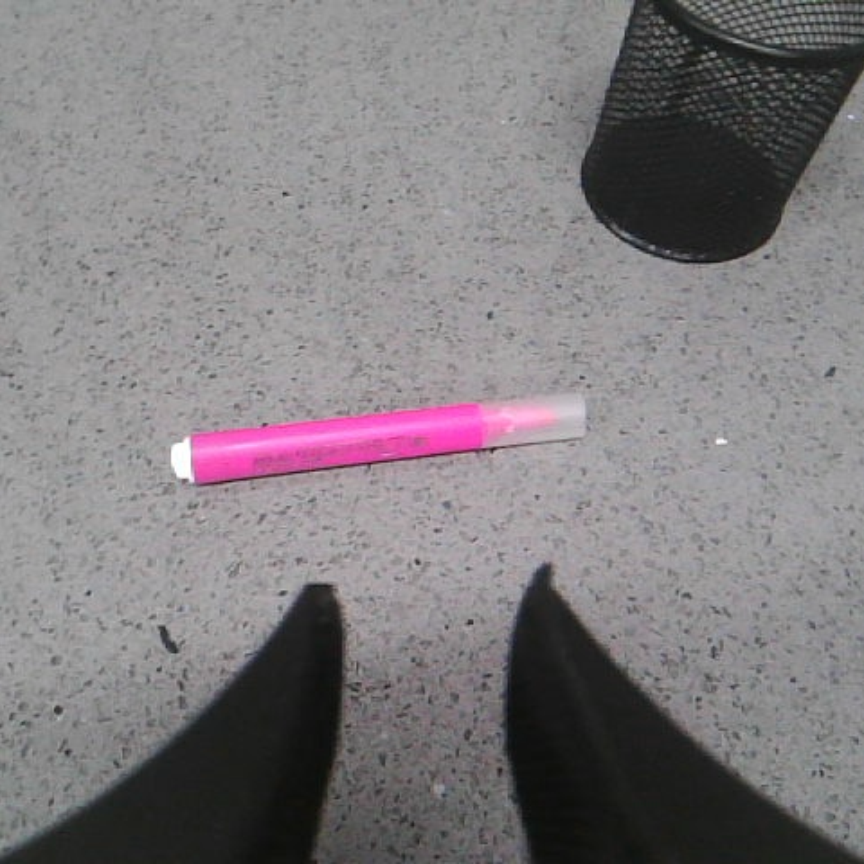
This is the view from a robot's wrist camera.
**Question:** Please estimate the real-world length of the pen, taking its longest visible dimension.
Options: 68 millimetres | 35 millimetres | 257 millimetres | 132 millimetres
**Answer:** 132 millimetres

**Question:** I'd like to know the width of the pen. Report lengths in millimetres.
**Answer:** 15 millimetres.

